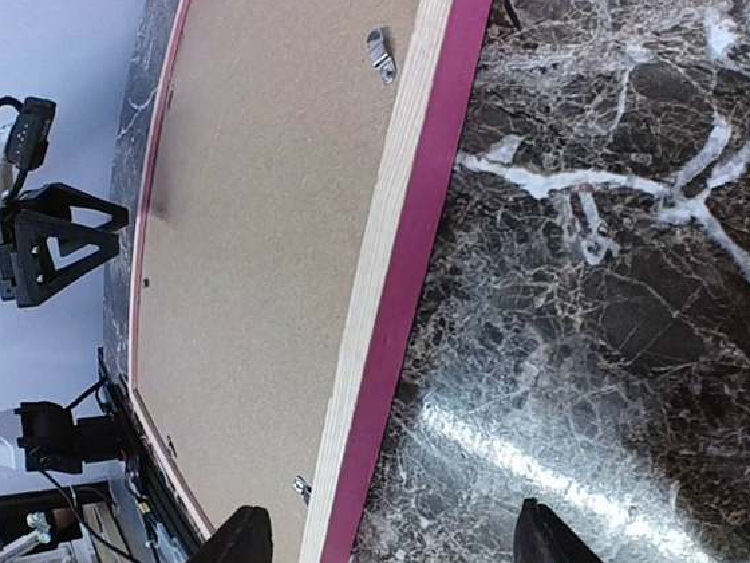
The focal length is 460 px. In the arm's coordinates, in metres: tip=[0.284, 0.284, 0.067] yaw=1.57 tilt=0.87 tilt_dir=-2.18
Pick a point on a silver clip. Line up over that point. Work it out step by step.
Silver clip: at (381, 58)
Spot straight below the gripper: (519, 462)
Gap right in the image ≈ -0.047 m
Gap up in the image ≈ 0.142 m
Image right, in the arm's axes = (cos(yaw), sin(yaw)) = (cos(1.57), sin(1.57)) = (0.001, 1.000)
Image up, in the arm's axes = (-sin(yaw), cos(yaw)) = (-1.000, 0.001)
Move = gap right * image right + gap up * image up = -0.047 * (0.001, 1.000) + 0.142 * (-1.000, 0.001) = (-0.142, -0.047) m
Goal = tip + move = (0.284, 0.284) + (-0.142, -0.047) = (0.142, 0.237) m
Length of the move = sqrt((-0.142)^2 + (-0.047)^2) = 0.150 m
Already lined up (within 0.02 m)? 0.150 >= 0.02, so no
